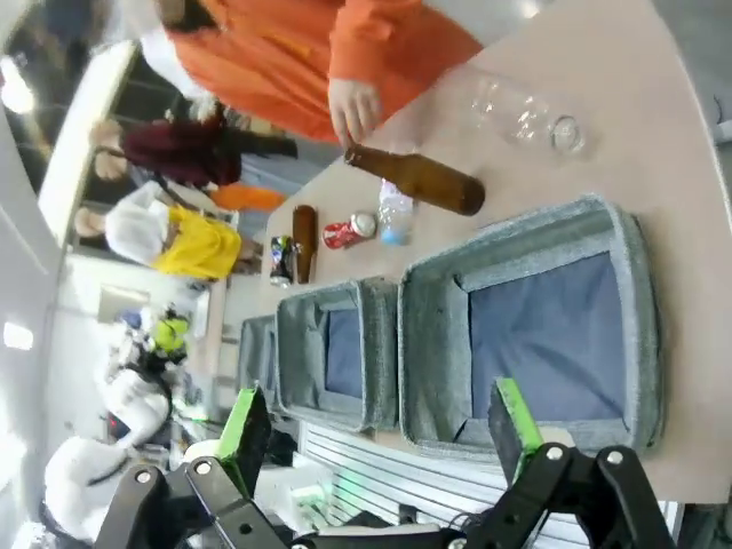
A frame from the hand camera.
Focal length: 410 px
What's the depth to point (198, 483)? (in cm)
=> 8.6 centimetres
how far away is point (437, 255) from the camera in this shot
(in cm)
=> 46.0 centimetres
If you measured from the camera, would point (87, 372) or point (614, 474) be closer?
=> point (614, 474)
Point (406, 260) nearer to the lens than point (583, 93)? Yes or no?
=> no
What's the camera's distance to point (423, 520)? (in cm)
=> 69.8 centimetres
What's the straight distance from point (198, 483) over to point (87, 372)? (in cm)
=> 589.6 centimetres
